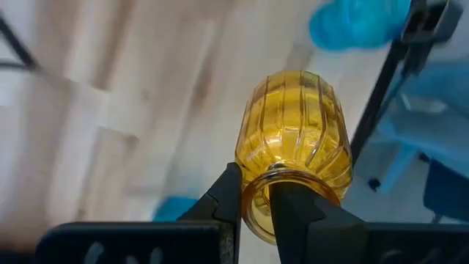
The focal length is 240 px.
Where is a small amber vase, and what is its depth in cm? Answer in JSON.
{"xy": [294, 146], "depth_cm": 9.7}
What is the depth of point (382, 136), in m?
0.35
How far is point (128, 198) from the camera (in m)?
0.29
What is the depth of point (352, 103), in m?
0.33
